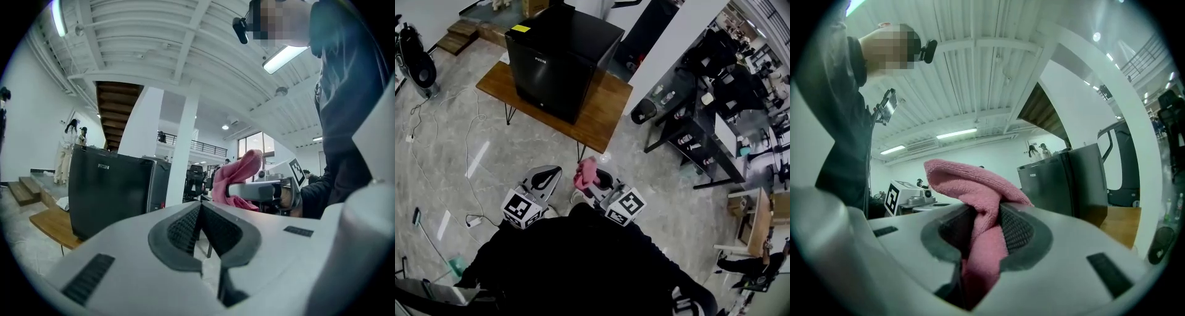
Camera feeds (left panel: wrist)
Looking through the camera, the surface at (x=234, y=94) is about one hundred eighty-one centimetres away.
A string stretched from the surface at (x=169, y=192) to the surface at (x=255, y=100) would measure two hundred fifty-eight centimetres.
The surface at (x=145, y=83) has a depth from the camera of one hundred forty-one centimetres.
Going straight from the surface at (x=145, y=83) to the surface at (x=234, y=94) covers one hundred ninety-one centimetres.
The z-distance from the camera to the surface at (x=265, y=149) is five hundred sixty-one centimetres.
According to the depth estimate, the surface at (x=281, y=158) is four hundred twenty-four centimetres from the camera.
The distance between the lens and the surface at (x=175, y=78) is one hundred forty centimetres.
